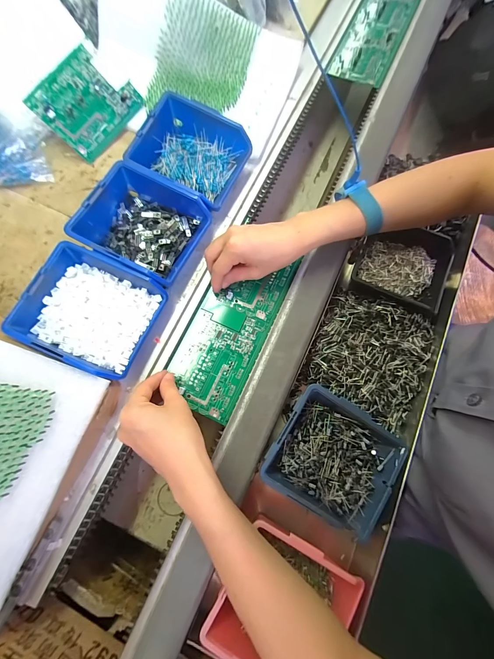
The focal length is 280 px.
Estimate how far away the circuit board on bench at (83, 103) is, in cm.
39.5
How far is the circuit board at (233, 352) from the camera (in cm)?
35.3
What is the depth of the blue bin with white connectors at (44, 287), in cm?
31.6
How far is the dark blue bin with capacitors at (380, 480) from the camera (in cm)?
31.6
